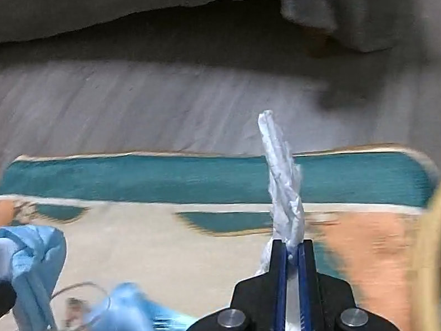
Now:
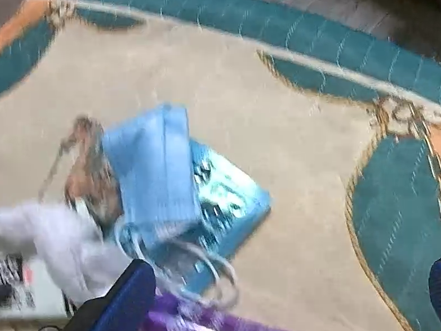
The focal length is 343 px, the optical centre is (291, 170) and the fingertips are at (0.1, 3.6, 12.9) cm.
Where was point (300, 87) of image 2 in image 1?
[213, 232]
